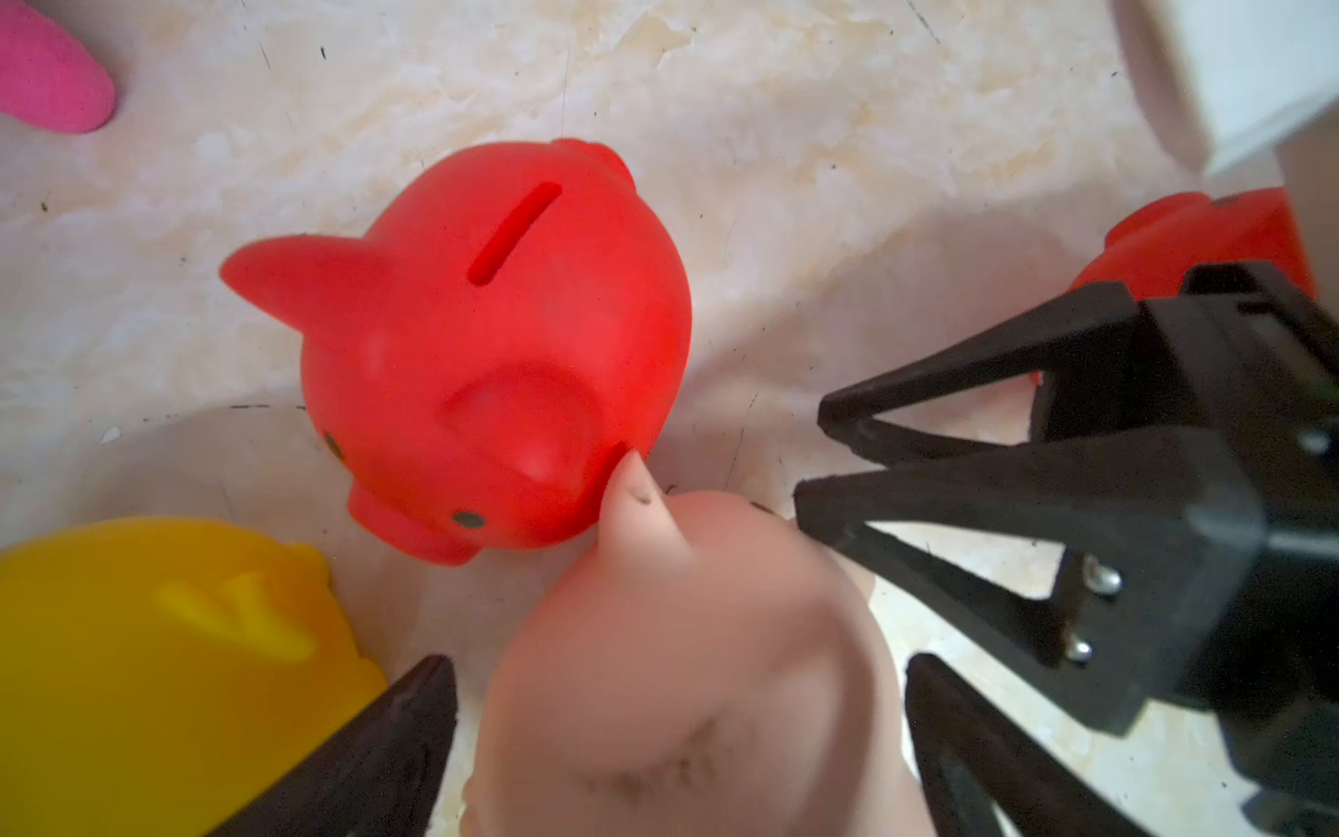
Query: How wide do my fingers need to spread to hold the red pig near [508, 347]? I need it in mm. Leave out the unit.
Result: 99
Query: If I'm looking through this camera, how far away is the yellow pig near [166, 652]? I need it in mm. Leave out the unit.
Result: 98
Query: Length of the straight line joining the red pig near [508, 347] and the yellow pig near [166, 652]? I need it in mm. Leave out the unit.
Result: 93
